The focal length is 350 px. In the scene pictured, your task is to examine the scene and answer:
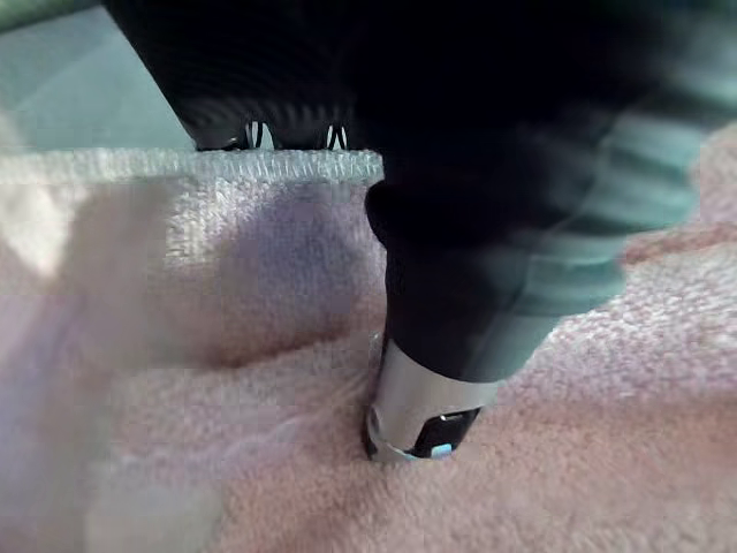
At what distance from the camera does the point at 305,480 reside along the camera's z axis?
0.306 feet

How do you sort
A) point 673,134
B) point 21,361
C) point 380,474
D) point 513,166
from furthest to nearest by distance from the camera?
point 21,361
point 380,474
point 673,134
point 513,166

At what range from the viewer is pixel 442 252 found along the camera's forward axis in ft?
0.14

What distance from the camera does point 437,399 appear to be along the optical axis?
6.4cm

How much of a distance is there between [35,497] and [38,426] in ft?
0.09

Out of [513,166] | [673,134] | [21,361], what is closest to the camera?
[513,166]

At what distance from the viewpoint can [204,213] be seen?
0.10m

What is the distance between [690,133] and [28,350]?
0.22m

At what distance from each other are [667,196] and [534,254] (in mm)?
47

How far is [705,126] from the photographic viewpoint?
0.188 feet

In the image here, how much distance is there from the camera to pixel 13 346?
0.389 ft

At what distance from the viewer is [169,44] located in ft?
0.20

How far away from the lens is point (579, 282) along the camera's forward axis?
62 mm

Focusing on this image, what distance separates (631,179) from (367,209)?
0.05 meters

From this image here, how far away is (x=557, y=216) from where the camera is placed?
4.0 centimetres

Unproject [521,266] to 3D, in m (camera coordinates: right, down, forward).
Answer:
(0.017, -0.002, 0.042)

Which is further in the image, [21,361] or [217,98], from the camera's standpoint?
[21,361]

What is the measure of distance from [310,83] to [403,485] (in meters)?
0.10

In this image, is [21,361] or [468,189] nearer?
[468,189]

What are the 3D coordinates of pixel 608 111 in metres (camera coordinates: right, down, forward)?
(0.033, -0.025, 0.050)

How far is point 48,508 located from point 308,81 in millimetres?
186

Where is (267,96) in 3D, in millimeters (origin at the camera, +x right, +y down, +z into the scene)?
(-21, -36, 67)

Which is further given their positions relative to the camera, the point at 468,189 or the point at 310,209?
the point at 310,209
